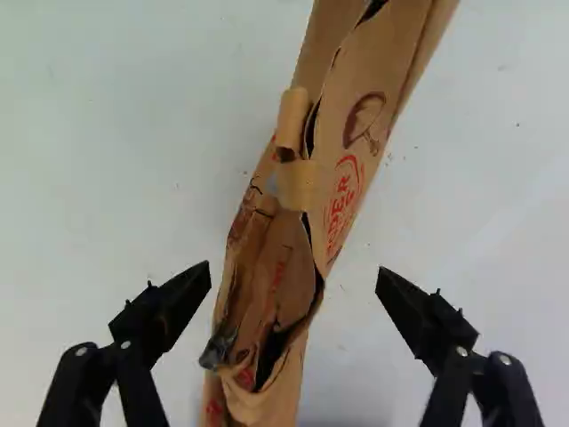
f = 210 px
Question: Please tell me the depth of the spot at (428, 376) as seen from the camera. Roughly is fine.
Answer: 50 centimetres

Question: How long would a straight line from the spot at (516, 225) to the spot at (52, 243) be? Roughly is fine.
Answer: 98 centimetres

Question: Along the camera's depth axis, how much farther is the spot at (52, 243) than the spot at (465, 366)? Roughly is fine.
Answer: 35 centimetres

